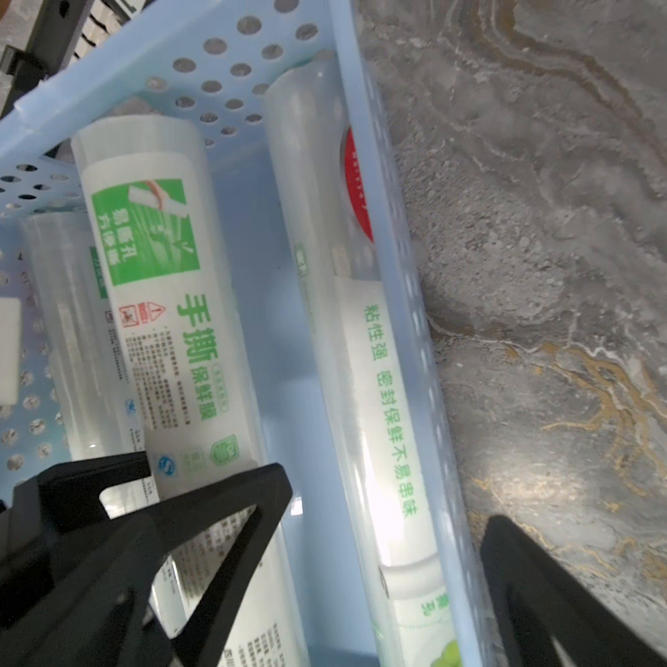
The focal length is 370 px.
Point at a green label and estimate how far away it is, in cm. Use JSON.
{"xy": [142, 212], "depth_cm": 13.0}
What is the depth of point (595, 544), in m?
0.167
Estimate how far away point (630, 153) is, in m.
0.149
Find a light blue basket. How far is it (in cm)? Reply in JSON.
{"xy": [1, 184], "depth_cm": 18.5}
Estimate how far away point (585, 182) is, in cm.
15.5
